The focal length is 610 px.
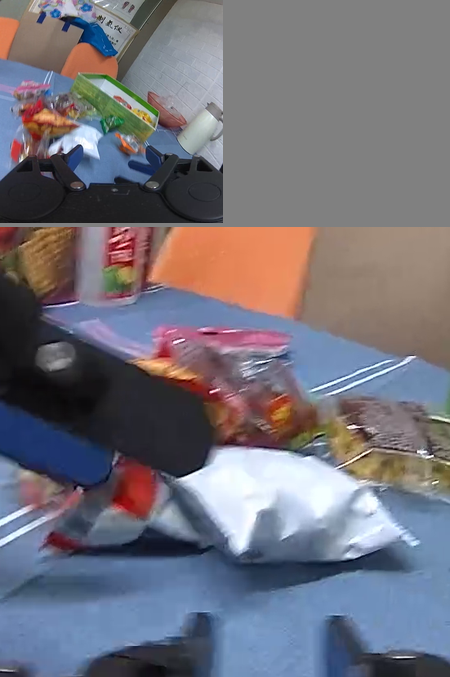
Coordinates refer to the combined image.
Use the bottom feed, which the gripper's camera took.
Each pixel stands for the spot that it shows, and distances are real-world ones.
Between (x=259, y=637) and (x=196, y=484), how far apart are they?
63 millimetres

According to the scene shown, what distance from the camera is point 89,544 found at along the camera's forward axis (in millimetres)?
243

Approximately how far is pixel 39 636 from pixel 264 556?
0.091 meters

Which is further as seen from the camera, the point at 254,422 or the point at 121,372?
the point at 254,422

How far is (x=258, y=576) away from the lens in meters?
0.242

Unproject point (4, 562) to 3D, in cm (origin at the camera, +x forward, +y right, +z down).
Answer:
(23.2, -8.9, 4.3)

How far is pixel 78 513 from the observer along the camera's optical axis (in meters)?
0.235

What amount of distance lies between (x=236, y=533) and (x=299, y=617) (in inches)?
1.59

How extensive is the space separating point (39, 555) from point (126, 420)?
0.462 feet

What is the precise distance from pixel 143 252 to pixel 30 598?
47.0 cm

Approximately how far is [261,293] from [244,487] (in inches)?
33.45

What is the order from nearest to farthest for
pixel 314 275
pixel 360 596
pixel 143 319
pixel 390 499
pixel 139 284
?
pixel 360 596 → pixel 390 499 → pixel 143 319 → pixel 139 284 → pixel 314 275

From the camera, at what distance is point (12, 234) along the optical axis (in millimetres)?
520

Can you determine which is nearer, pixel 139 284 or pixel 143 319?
pixel 143 319

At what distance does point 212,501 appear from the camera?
0.228 meters

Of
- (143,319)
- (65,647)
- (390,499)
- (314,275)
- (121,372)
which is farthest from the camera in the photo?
(314,275)

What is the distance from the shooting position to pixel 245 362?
1.055ft

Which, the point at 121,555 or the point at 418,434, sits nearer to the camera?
the point at 121,555

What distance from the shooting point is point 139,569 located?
0.785 feet

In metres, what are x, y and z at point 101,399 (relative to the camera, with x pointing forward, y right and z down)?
(0.114, -0.023, -0.010)

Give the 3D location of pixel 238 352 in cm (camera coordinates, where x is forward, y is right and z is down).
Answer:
(34.0, 0.7, -5.6)

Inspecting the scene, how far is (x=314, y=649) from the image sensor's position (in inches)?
8.17

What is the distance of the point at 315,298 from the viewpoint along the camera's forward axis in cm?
94.9
